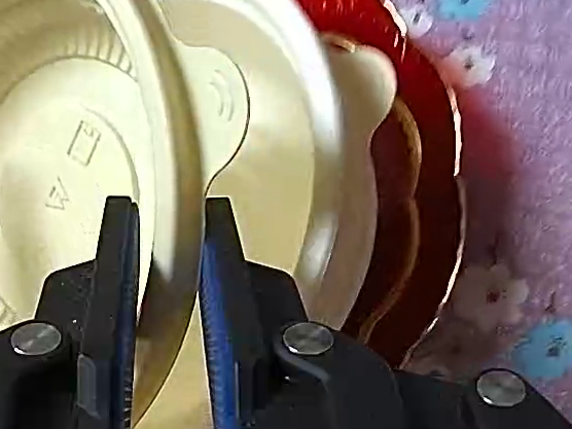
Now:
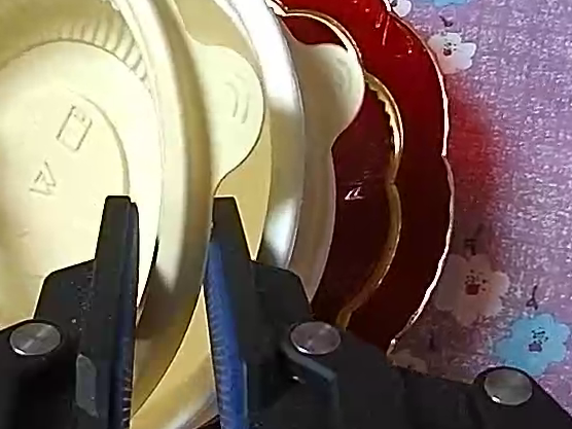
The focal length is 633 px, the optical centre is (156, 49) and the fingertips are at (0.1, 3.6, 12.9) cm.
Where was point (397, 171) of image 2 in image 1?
[416, 186]
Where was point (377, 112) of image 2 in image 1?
[395, 132]
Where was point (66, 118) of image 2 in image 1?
[76, 133]
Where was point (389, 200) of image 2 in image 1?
[409, 214]
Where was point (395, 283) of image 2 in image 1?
[413, 293]
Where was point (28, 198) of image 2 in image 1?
[43, 214]
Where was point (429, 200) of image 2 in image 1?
[444, 213]
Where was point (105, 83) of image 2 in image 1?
[110, 95]
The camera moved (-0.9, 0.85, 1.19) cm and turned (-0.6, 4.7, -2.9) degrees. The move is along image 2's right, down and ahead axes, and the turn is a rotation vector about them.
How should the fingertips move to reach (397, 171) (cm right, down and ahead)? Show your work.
Match in image 1: (416, 186)
Lens distortion: noticeable, but triangulation still works here
Without the rotation = (416, 186) rotated by (0.6, -4.7, 2.9) degrees = (350, 186)
Disparity in x = 350 - 397 = -47 px
Pixels from centre = 350 - 156 = 194 px
Depth = (focal length * move right - pixels from centre * move ahead) / disparity = (633 * (-0.9) - 194 * 1.19) / (-47) = (-569.7 - 230.86) / (-47) = -800.56 / (-47) = 17.0 cm
Right of the camera ≈ 6.9 cm
Down from the camera ≈ 3.5 cm
From the fingertips = (right, down, depth) - fingertips = (6.9, 3.5, 17.0) - (0.1, 3.6, 12.9) = (6.8, -0.1, 4.1) cm
If I closed now, would that point be between the fingertips? no
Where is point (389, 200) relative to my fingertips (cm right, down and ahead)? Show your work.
Match in image 1: (409, 214)
Lens distortion: noticeable, but triangulation still works here
Without the rotation = (409, 214) rotated by (0.6, -4.7, 2.9) degrees = (342, 213)
Disparity in x = 342 - 389 = -47 px
Pixels from centre = 342 - 156 = 186 px
Depth = (focal length * move right - pixels from centre * move ahead) / disparity = (633 * (-0.9) - 186 * 1.19) / (-47) = (-569.7 - 221.34) / (-47) = -791.04 / (-47) = 16.8 cm
Right of the camera ≈ 6.6 cm
Down from the camera ≈ 4.3 cm
From the fingertips = (right, down, depth) - fingertips = (6.6, 4.3, 16.8) - (0.1, 3.6, 12.9) = (6.5, 0.7, 3.9) cm
If I closed now, would that point be between the fingertips? no
